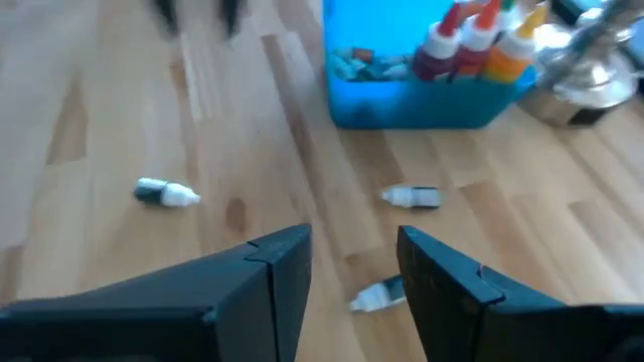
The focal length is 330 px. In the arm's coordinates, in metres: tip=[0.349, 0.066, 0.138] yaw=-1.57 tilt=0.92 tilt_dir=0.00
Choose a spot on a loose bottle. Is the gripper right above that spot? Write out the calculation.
Loose bottle: at (377, 295)
Spot straight below the gripper: (342, 317)
Gap right in the picture: about 0.026 m
Gap up in the picture: about 0.013 m
Picture right, in the arm's axes = (cos(yaw), sin(yaw)) = (cos(-1.57), sin(-1.57)) = (0.001, -1.000)
Picture up, in the arm's axes = (-sin(yaw), cos(yaw)) = (1.000, 0.001)
Move = gap right * picture right + gap up * picture up = 0.026 * (0.001, -1.000) + 0.013 * (1.000, 0.001) = (0.013, -0.026) m
New position = tip + move = (0.349, 0.066) + (0.013, -0.026) = (0.362, 0.040) m
Length of the move = sqrt(0.013^2 + (-0.026)^2) = 0.029 m
Lined up (within 0.02 m)? 0.029 >= 0.02, so no
